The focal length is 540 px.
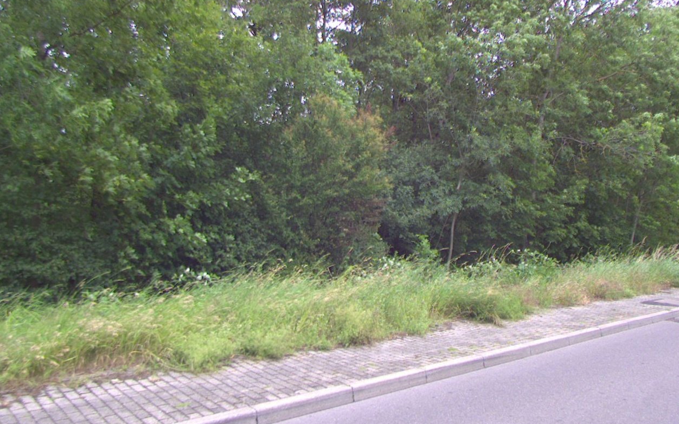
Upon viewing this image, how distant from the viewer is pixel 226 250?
11.6 metres

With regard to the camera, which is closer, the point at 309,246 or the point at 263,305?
the point at 263,305

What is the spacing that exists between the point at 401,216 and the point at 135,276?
25.9ft

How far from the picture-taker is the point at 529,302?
9.19 metres

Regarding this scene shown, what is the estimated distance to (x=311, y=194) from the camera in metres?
11.9

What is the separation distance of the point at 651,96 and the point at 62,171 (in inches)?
800

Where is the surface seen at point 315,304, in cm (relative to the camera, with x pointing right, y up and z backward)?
(-30, -110, -666)

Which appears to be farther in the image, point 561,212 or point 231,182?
point 561,212

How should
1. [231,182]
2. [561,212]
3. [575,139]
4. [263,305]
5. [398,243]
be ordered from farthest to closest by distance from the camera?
1. [575,139]
2. [561,212]
3. [398,243]
4. [231,182]
5. [263,305]

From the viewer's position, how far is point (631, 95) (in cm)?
1859

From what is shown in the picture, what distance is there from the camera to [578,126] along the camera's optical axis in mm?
18727

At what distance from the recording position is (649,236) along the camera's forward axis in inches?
928

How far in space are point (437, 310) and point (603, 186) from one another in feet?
45.3

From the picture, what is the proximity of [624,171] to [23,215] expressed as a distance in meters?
19.6

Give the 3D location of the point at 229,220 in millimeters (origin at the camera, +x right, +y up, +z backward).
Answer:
(-2385, -175, -11647)

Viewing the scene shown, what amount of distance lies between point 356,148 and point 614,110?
533 inches

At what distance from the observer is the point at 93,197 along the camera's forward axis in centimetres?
1022

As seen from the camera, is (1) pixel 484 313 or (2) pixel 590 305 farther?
(2) pixel 590 305

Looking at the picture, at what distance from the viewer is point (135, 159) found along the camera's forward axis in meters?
10.6

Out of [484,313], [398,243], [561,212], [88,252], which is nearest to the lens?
[484,313]

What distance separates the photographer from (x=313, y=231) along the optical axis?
12241mm

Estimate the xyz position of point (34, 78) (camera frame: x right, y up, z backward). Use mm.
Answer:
(-4188, 1759, -7375)

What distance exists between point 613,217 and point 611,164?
201 cm
